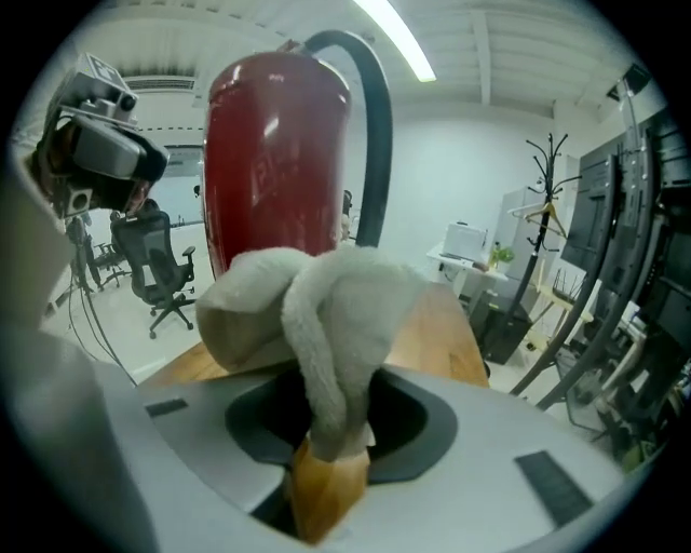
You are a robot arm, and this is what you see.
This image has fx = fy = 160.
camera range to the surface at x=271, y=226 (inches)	4.3
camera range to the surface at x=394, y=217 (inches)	92.1
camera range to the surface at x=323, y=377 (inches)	2.8
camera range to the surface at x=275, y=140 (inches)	3.3
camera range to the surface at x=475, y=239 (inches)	40.8
